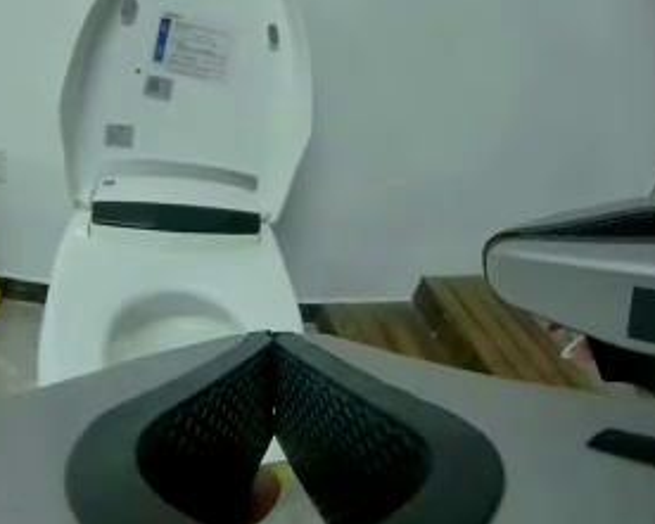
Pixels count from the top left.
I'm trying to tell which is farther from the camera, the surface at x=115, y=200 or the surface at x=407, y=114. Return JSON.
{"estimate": "surface at x=407, y=114"}

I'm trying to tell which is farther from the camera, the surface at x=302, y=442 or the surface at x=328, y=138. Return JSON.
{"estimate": "surface at x=328, y=138"}

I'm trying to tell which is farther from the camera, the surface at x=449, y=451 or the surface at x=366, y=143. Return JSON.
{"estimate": "surface at x=366, y=143"}

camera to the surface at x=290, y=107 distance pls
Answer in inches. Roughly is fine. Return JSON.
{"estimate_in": 24}

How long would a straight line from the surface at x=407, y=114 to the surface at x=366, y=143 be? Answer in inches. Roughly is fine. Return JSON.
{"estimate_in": 5}

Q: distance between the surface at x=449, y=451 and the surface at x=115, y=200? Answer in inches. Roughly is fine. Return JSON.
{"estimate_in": 24}

